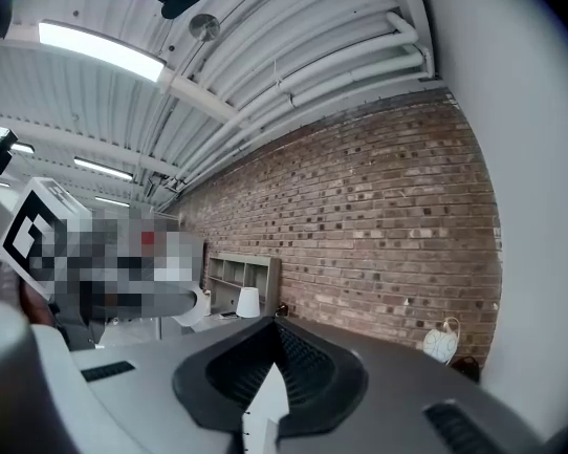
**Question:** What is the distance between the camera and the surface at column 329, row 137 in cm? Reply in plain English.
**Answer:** That's 117.2 cm.

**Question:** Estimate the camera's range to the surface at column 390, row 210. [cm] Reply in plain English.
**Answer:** Somewhere near 81.8 cm.

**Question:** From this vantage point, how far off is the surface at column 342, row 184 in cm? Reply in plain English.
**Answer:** It's about 103.4 cm away.

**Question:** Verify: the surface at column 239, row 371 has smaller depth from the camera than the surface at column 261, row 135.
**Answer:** yes

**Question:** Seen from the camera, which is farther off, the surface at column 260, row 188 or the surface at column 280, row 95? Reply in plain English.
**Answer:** That's the surface at column 260, row 188.

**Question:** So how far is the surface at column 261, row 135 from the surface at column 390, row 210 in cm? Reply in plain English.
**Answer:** Straight line: 134.5 cm.

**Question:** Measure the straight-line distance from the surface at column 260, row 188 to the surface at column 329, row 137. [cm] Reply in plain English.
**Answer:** Around 77.0 cm.

